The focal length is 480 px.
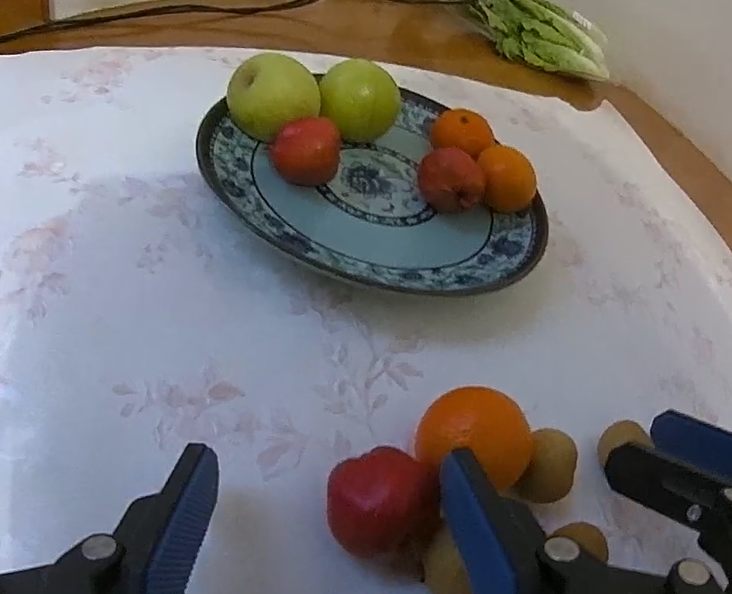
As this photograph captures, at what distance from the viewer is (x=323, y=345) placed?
167 mm

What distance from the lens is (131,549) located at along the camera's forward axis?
0.069 metres

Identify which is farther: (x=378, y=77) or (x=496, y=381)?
(x=378, y=77)

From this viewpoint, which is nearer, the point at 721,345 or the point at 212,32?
the point at 721,345

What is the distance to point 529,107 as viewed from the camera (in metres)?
0.381

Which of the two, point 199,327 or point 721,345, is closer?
point 199,327

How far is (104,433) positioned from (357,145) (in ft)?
0.631

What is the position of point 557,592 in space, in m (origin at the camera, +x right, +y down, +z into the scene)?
(0.034, 0.050, 0.065)

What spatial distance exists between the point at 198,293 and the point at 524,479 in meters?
0.130

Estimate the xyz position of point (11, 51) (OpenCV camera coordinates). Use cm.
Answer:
(-29.1, -21.8, 27.6)

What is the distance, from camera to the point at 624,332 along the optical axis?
0.732 ft

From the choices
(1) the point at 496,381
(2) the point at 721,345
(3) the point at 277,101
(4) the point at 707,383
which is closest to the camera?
(1) the point at 496,381

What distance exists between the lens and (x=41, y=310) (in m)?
0.141

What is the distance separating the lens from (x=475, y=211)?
23.8 centimetres

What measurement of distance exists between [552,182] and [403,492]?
0.839 feet

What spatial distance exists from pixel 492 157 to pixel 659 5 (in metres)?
0.631

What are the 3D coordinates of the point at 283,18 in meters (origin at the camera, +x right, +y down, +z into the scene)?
(-0.074, -0.273, 0.401)

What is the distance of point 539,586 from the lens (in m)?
0.067

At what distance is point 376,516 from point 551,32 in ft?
1.899

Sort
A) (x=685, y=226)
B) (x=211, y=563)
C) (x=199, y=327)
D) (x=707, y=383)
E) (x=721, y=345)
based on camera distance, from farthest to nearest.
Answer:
(x=685, y=226) → (x=721, y=345) → (x=707, y=383) → (x=199, y=327) → (x=211, y=563)

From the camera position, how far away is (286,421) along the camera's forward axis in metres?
0.144

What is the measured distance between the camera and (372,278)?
0.587ft

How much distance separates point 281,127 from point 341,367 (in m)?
0.116
